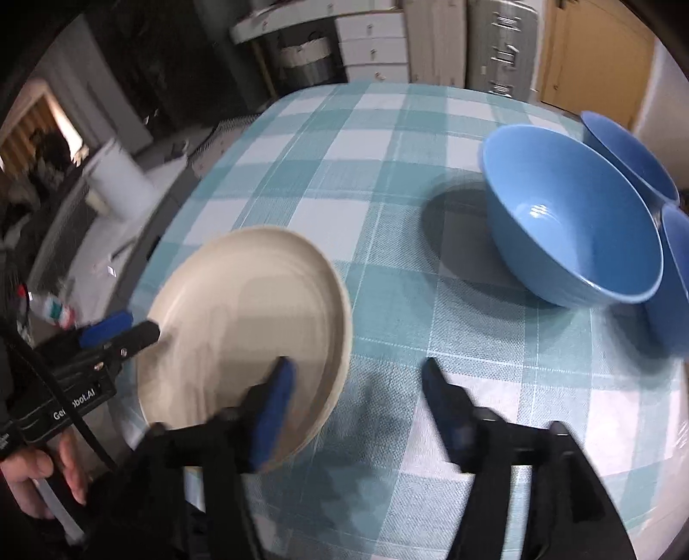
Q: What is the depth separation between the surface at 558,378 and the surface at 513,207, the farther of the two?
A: 0.048 m
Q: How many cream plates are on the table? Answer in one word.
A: One
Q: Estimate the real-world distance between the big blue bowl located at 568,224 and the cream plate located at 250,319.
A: 0.312 m
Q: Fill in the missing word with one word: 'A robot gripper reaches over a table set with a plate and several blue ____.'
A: Bowls
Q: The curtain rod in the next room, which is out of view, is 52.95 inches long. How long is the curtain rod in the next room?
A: The curtain rod is 52.95 inches long.
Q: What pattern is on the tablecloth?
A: Teal and white checks
